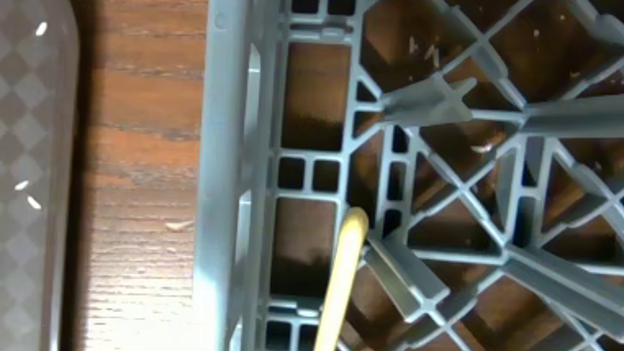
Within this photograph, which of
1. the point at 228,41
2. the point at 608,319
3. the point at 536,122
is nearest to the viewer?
the point at 228,41

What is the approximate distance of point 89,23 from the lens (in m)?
0.222

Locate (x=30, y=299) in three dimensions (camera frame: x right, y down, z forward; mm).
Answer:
(-129, 56, 226)

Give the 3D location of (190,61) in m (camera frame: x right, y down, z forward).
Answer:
(-0.052, -0.048, 0.224)

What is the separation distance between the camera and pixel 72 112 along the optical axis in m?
0.218

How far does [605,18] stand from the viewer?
0.671 feet

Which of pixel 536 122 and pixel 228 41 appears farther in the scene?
pixel 536 122

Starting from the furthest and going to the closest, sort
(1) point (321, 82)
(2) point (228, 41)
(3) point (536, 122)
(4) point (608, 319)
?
1. (1) point (321, 82)
2. (3) point (536, 122)
3. (4) point (608, 319)
4. (2) point (228, 41)

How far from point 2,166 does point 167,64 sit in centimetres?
8.7

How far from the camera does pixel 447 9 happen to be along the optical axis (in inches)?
8.03

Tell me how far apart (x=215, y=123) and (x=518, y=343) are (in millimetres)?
178

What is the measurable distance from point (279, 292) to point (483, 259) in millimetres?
84

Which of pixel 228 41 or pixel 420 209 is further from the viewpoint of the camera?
pixel 420 209

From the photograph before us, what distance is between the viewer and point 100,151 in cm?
22.5

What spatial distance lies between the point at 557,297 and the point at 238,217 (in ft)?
0.345

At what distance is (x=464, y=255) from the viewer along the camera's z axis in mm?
214

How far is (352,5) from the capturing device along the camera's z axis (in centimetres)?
20.9

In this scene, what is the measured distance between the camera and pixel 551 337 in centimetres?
22.2

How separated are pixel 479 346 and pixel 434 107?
0.460 ft

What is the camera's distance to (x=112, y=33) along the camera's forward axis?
0.730ft

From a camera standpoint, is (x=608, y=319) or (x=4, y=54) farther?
(x=4, y=54)

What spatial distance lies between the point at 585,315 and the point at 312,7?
0.138 m

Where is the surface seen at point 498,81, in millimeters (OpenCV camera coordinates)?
(67, -34, 207)
